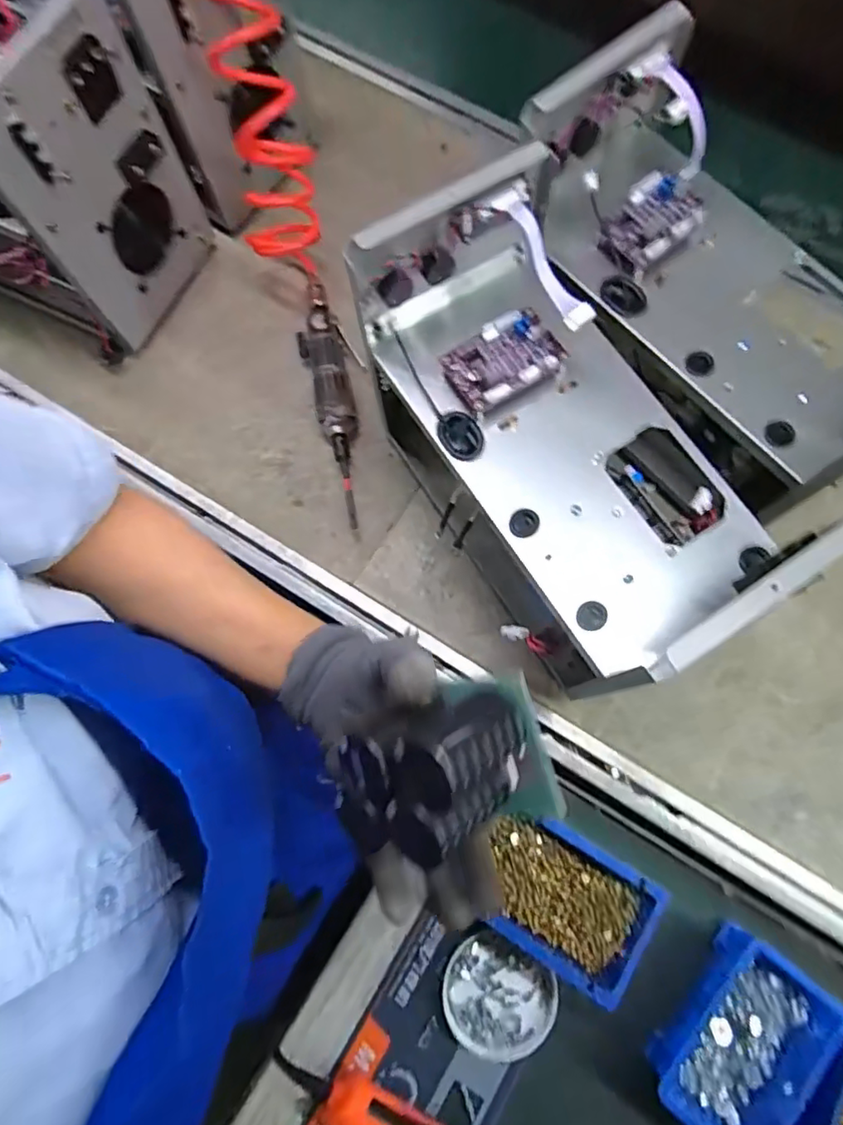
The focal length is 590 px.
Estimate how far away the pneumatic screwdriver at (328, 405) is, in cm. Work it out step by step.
Edges: (309, 278), (357, 532)
True span across the line of sight ≈ 29.5 cm
Span in the image = √((357 − 309)² + (532 − 278)²) = 258 px
Distance from the camera = focal length × true span ÷ span in the image = 590 × 29.5 ÷ 258 = 67.5 cm
